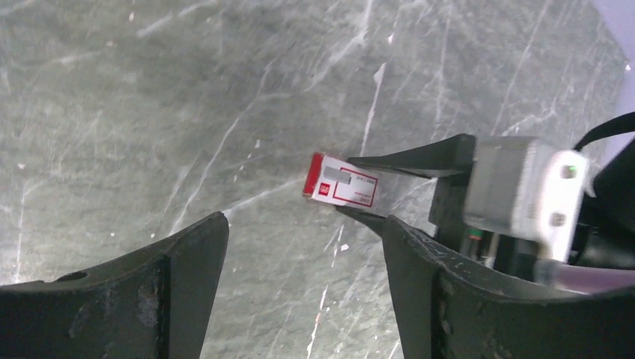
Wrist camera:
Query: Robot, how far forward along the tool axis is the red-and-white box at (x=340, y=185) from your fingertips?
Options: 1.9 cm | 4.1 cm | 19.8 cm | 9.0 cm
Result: 9.0 cm
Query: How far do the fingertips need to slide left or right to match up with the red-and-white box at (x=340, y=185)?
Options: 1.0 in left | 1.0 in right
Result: 1.0 in right
